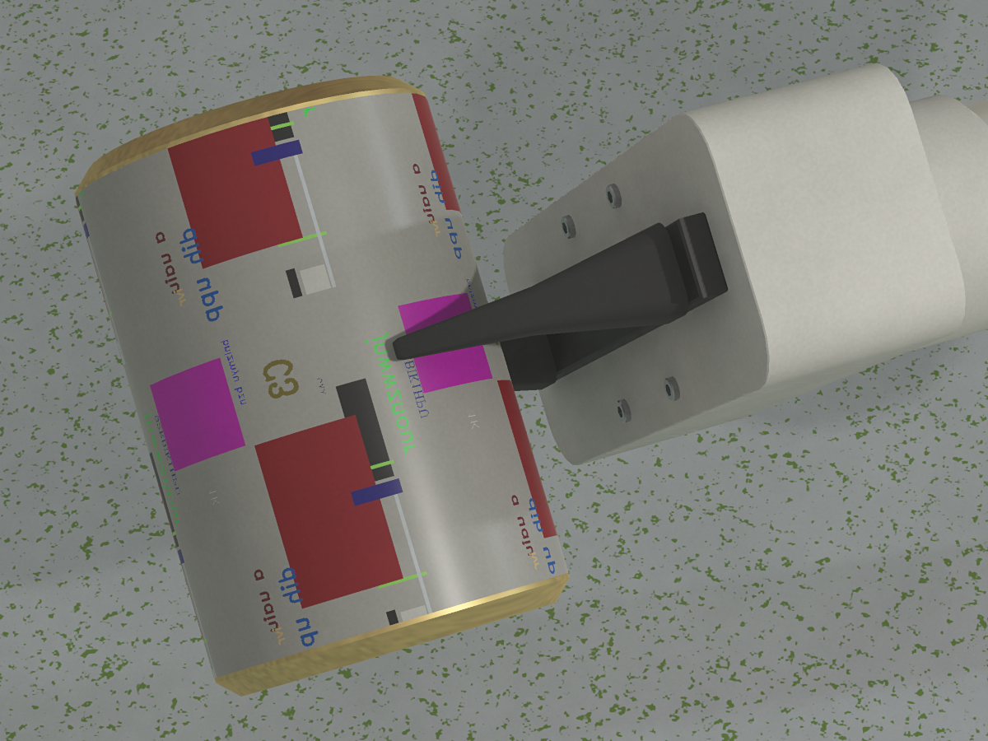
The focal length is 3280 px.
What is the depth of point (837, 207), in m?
0.615
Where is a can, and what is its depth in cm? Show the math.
Location: (307, 385)
Opposite edges: (236, 103), (398, 650)
Span in pixels = √((398 − 236)² + (650 − 103)²) = 570 px
Actual span ≈ 11.0 cm
Distance = focal length × actual span ÷ span in pixels = 3280 × 11.0 ÷ 570 = 63.3 cm
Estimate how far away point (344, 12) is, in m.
1.159
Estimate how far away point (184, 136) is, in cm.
63.1
